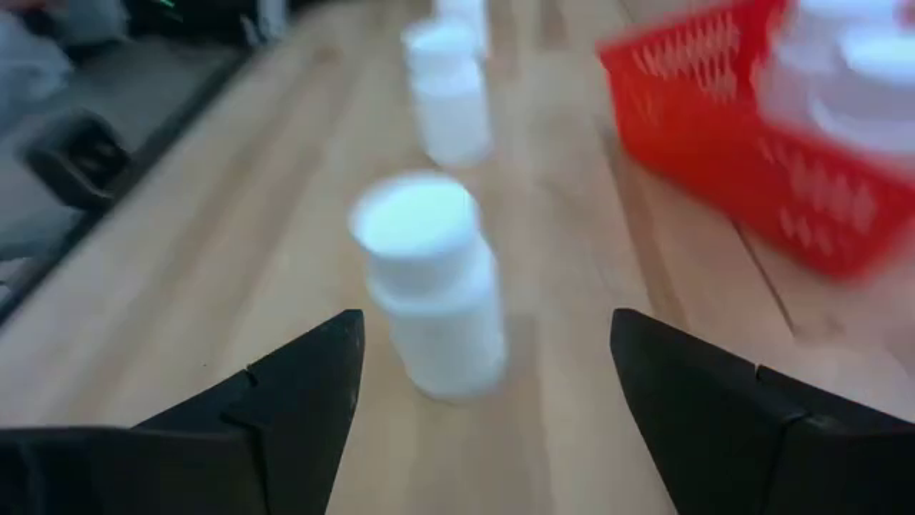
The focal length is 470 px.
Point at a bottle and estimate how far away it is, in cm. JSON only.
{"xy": [415, 221], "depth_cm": 13.2}
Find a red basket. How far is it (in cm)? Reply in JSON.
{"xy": [827, 206], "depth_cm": 15.6}
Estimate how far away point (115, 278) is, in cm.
25.5
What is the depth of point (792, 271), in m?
0.181
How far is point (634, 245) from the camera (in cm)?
20.6
